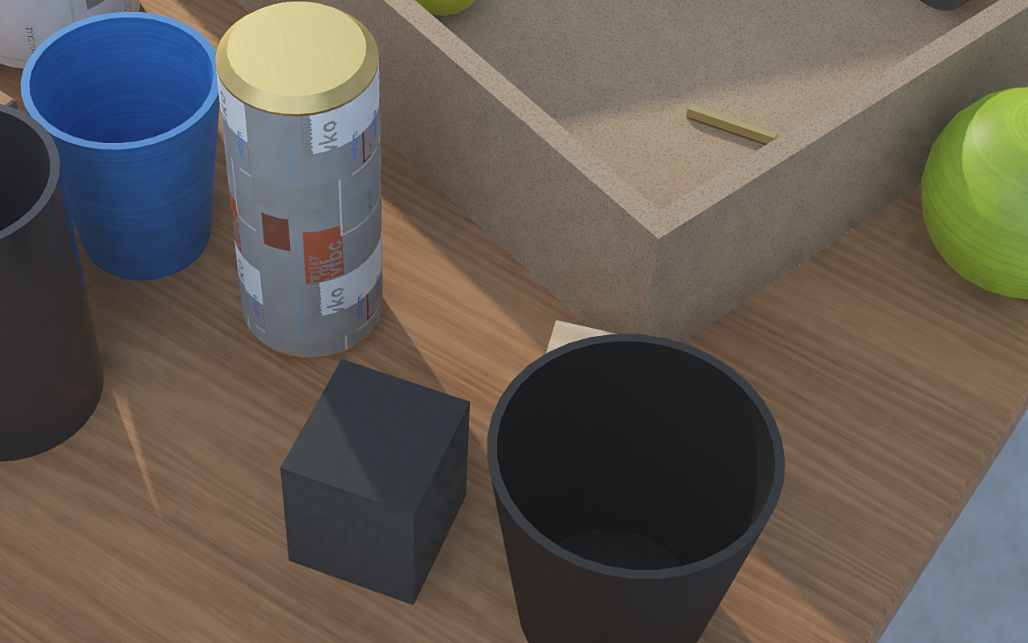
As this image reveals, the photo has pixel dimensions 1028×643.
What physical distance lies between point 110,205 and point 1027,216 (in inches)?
13.06

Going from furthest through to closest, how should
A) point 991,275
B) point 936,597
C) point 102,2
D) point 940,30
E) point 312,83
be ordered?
1. point 936,597
2. point 940,30
3. point 102,2
4. point 991,275
5. point 312,83

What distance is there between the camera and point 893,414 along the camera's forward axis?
692 millimetres

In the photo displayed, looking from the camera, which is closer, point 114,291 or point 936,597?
point 114,291

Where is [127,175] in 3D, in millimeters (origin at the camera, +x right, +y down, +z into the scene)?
(-136, -51, 660)

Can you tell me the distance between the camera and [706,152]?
77.0cm

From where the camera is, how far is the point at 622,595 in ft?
1.795

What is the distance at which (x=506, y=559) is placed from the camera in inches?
25.40

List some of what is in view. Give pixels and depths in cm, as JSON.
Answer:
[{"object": "block", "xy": [376, 481], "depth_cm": 59.6}]

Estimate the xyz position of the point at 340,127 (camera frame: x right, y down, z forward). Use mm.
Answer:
(-56, -63, 605)

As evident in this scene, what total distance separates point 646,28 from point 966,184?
0.184 meters

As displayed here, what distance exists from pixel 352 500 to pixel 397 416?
0.033m

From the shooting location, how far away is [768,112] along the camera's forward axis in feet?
2.580

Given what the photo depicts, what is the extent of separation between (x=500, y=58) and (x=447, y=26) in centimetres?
3.0

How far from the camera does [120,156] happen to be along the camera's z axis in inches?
25.59

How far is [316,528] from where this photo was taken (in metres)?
0.618

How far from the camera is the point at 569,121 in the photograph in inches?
30.61

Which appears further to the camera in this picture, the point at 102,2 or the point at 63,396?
the point at 102,2
